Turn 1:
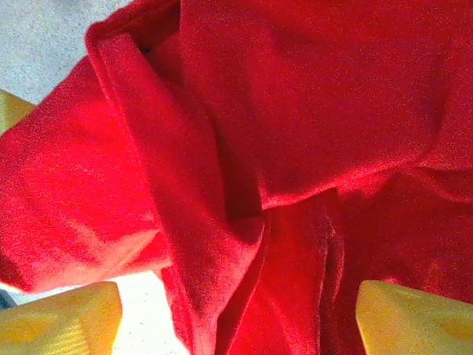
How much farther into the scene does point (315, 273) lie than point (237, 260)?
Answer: about 0.9in
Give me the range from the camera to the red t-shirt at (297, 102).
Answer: about 4.5in
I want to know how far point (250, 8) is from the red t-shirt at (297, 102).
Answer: about 1.8in
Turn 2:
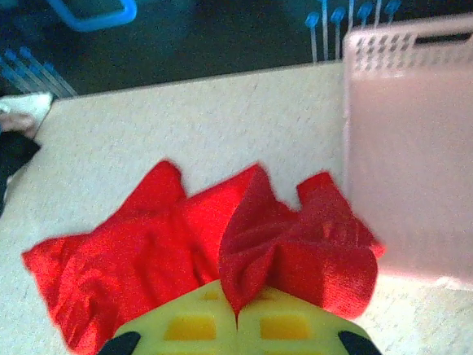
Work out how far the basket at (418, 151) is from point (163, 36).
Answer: about 16.9in
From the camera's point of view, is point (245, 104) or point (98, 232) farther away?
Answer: point (245, 104)
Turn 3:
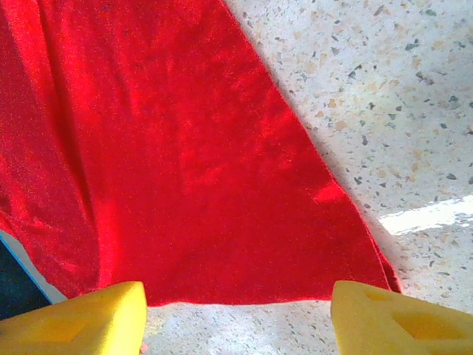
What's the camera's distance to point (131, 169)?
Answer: about 8.6in
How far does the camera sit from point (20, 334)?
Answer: about 2.5in
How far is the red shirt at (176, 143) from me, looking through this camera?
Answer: about 7.0in
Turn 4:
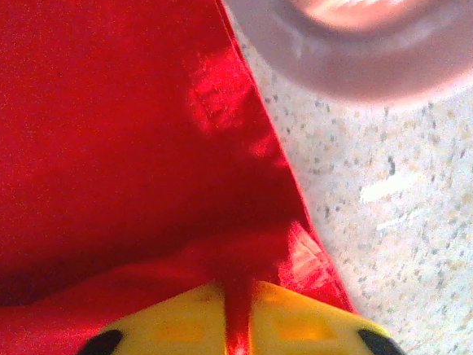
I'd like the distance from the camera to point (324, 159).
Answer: about 5.2in
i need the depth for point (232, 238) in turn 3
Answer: about 7.4in
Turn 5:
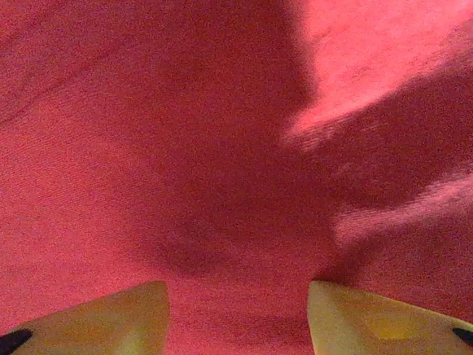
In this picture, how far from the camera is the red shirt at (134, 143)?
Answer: about 3.3in
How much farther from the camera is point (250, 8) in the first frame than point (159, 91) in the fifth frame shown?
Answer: 2.2in
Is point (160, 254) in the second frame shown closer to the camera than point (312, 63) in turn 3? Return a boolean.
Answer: false
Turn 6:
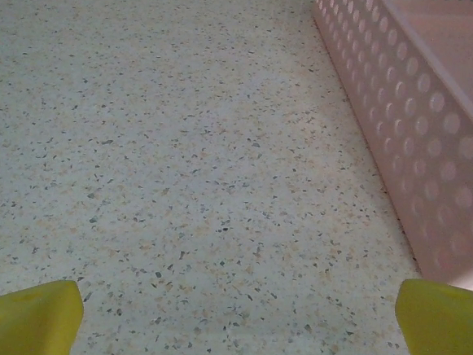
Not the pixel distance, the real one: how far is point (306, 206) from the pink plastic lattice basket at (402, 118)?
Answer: about 2.9in
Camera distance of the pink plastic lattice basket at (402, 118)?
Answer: about 7.0in
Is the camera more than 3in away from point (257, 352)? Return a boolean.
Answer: true
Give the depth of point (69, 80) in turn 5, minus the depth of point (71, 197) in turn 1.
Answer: -1.6in
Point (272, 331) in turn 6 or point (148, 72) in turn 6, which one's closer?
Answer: point (272, 331) in turn 6
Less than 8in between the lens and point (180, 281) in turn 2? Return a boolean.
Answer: false
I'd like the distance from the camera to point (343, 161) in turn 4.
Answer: about 5.2in
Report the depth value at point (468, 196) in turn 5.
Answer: about 2.6in
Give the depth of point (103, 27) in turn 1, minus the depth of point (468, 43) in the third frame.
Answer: 1.0in
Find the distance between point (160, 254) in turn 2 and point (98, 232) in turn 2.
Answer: about 4.1in
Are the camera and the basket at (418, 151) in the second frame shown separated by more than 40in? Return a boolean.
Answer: false
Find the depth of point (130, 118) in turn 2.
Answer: about 23.8in
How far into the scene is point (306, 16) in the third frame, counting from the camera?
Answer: about 4.2in
